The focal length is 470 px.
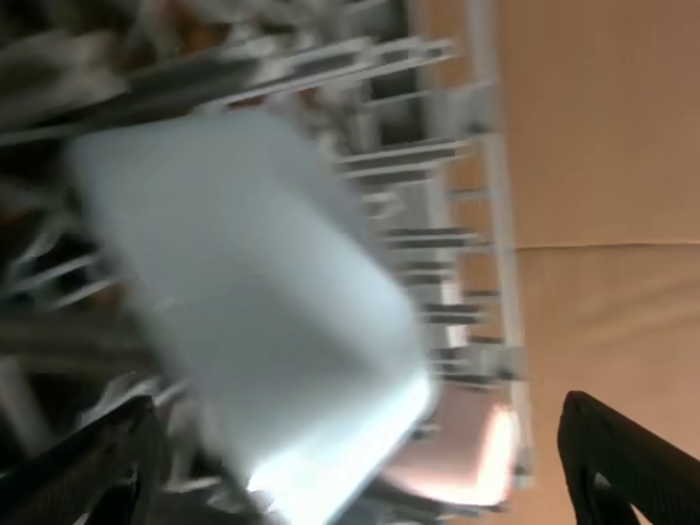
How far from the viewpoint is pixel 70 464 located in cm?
6.6

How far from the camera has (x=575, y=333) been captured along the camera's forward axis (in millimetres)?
463

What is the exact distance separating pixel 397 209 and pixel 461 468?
15.9 centimetres

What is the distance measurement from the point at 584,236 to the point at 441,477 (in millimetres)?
283

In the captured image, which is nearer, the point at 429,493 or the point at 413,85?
the point at 429,493

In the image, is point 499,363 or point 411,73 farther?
point 499,363

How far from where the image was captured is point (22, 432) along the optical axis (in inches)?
5.58

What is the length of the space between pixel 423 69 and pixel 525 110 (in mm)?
149

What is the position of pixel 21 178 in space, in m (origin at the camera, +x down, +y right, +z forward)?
(-0.025, -0.097, 0.140)

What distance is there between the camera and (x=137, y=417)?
8.3cm

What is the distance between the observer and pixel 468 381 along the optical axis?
0.38m

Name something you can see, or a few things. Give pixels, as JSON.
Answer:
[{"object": "light-blue bowl", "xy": [261, 293]}]

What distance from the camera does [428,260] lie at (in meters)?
0.31

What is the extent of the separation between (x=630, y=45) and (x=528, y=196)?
0.14m

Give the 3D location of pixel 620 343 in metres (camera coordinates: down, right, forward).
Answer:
(0.077, 0.259, 0.446)

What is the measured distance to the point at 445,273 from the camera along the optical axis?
310 mm

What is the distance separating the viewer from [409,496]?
253 mm

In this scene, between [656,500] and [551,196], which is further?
[551,196]
